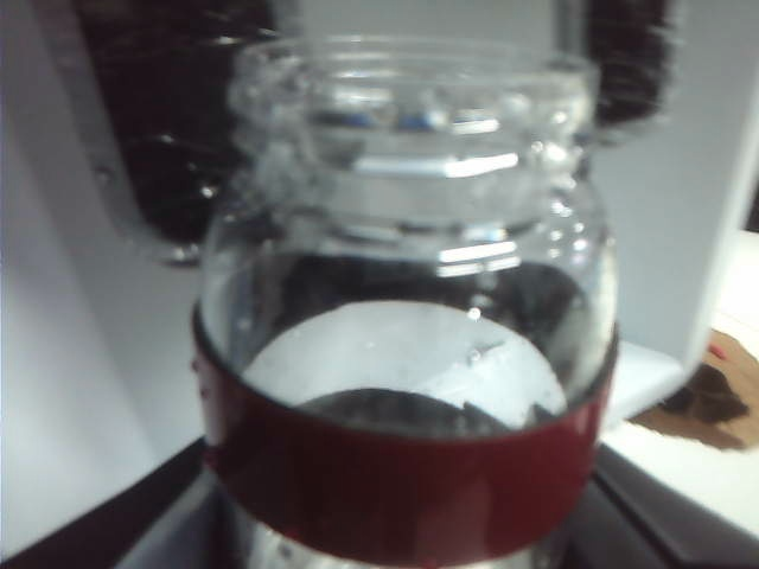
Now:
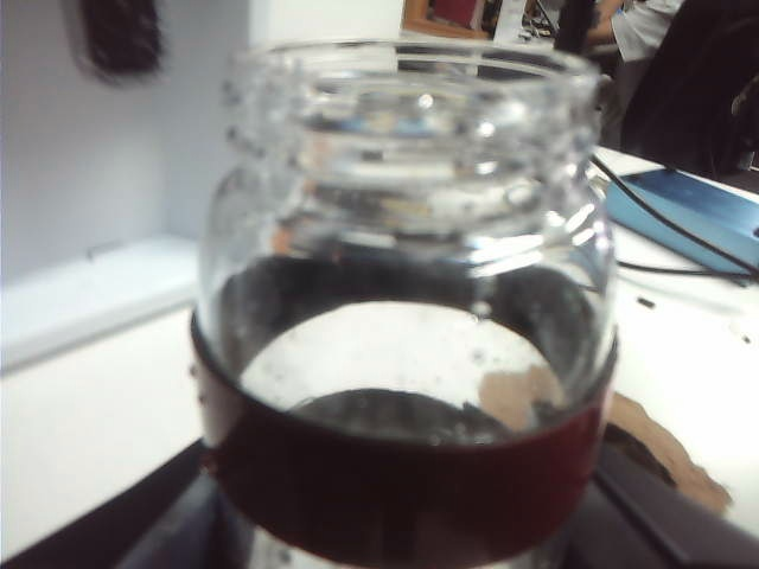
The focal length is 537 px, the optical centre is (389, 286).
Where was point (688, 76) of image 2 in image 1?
out of view
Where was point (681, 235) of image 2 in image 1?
out of view
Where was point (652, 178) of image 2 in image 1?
out of view
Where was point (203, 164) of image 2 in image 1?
[658, 259]
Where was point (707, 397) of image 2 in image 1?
out of view
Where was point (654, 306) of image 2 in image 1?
out of view
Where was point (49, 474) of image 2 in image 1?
out of view
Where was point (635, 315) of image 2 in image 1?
out of view
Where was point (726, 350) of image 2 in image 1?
out of view
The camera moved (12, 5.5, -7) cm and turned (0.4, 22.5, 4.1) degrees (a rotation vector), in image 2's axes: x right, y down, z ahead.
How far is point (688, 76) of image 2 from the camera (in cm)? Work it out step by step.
Match in image 1: out of view, so can't triangulate
Depth ≈ 169.2 cm
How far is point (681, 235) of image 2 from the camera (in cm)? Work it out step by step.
Match in image 1: out of view, so can't triangulate
Depth ≈ 45.1 cm
